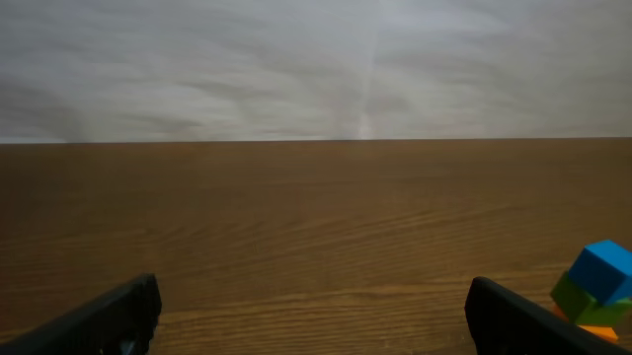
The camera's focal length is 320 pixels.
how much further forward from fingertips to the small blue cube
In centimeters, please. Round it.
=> 11
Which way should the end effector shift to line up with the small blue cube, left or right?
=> right
